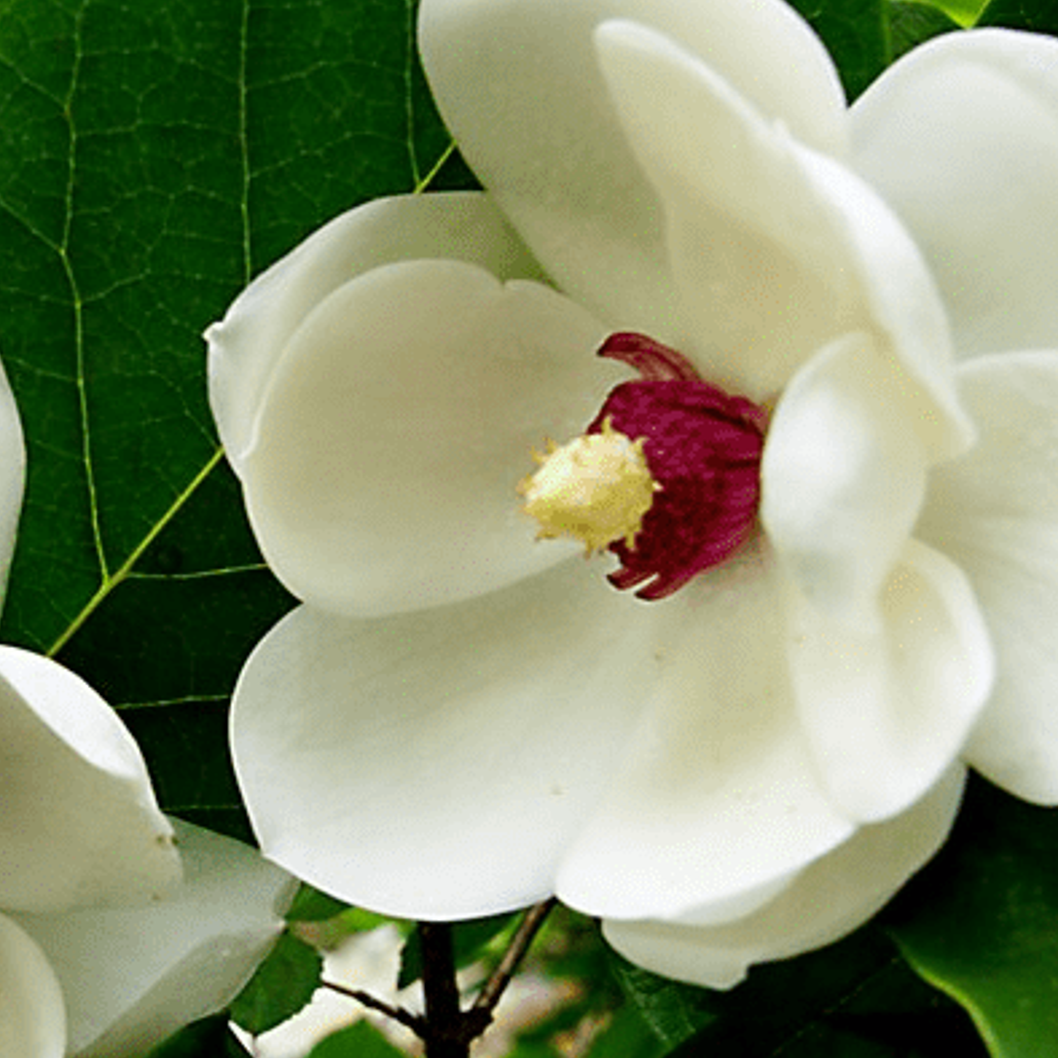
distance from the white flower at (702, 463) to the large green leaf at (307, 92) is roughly 5 cm
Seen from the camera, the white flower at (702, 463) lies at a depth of 28 cm.
